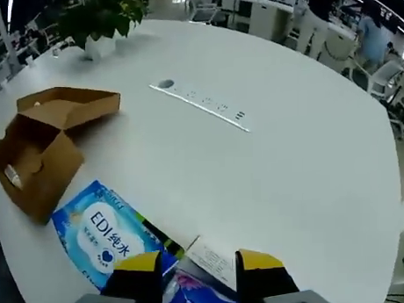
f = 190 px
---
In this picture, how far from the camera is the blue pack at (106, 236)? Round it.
About 20 cm from the camera.
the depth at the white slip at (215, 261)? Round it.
It's about 17 cm away.
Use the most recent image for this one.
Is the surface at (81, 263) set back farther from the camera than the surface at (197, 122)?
No.
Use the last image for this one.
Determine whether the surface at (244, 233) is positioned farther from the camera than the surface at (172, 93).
No.
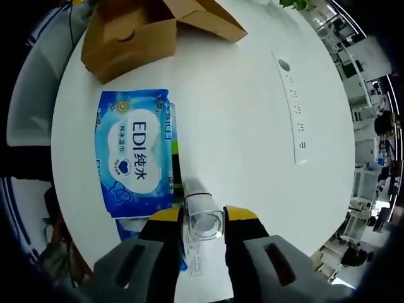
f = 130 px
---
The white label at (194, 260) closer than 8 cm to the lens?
No.
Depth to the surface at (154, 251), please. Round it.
The camera is 5 cm from the surface at (154, 251).
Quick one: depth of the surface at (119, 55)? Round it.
It's about 14 cm away.
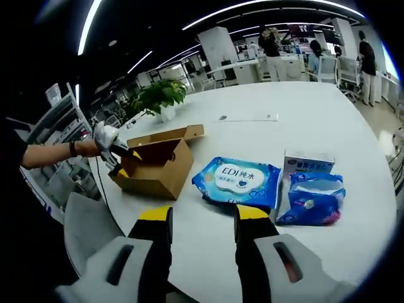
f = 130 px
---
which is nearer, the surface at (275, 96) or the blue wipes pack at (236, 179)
The blue wipes pack at (236, 179) is closer to the camera.
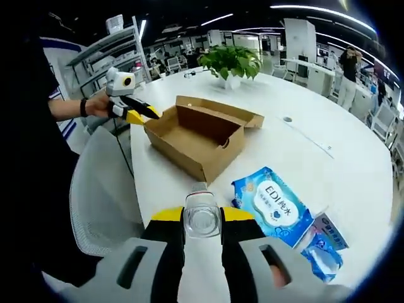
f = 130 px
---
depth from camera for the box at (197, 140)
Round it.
44 cm, roughly.
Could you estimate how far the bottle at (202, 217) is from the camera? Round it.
Somewhere near 8 cm.
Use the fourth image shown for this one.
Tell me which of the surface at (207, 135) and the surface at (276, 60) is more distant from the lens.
That's the surface at (276, 60).
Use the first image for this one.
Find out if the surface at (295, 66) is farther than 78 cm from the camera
No.
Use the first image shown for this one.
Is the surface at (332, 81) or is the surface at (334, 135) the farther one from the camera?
The surface at (332, 81) is deeper.
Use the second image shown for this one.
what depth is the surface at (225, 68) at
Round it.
22 cm from the camera.
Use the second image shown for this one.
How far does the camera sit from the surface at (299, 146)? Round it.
24 cm from the camera.
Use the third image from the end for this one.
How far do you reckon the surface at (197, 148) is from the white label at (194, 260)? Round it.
Estimated: 17 cm.
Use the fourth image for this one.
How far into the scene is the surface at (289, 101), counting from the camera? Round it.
Somewhere near 56 cm.
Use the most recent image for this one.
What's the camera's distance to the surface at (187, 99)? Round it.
Estimated at 51 cm.
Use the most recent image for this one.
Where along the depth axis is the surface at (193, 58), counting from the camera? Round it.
264 cm.
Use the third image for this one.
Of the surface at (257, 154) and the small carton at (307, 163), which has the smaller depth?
It looks like the small carton at (307, 163) is nearer.
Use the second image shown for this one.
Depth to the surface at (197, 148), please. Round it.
Looks like 21 cm.
